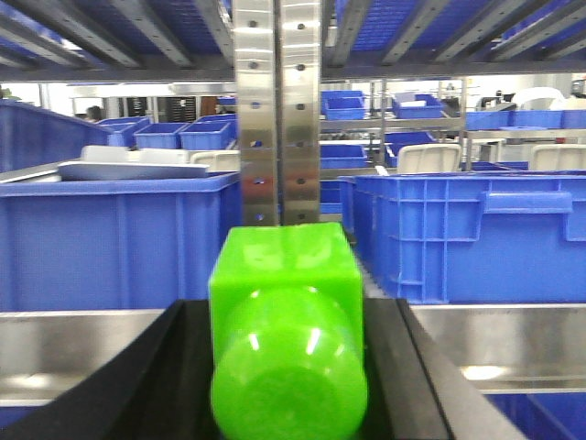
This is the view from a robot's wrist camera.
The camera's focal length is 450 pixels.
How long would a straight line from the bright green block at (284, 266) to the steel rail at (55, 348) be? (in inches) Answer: It's about 19.7 inches.
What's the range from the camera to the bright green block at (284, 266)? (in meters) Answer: About 0.095 meters.
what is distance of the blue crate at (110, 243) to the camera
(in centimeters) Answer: That's 51.3 centimeters.
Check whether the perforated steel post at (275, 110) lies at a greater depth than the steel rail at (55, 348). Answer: yes
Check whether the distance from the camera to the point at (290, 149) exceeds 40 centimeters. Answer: yes
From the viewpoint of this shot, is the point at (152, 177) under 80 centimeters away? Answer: yes
